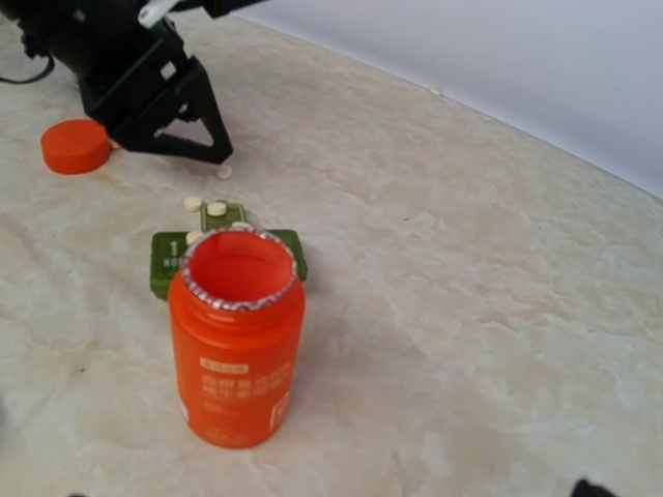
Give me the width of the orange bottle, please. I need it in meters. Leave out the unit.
0.049
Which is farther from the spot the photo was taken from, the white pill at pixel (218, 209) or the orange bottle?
white pill
